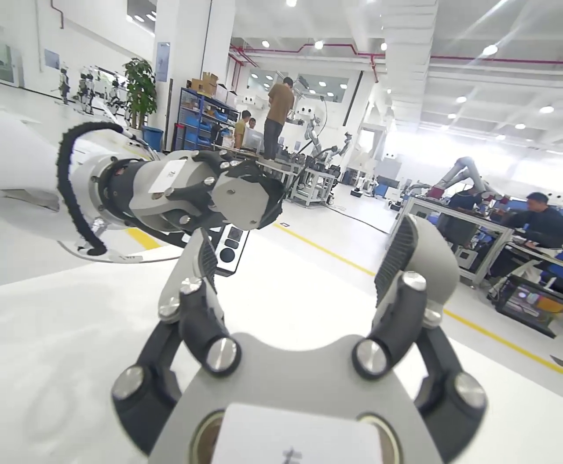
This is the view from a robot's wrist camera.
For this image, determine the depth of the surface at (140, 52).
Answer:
5.157 meters
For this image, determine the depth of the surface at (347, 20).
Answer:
4.244 meters
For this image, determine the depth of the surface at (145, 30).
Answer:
5.074 meters
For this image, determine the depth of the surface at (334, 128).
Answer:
5.621 meters
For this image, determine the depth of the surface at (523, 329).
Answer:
1.977 meters
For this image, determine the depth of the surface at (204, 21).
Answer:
4.344 meters
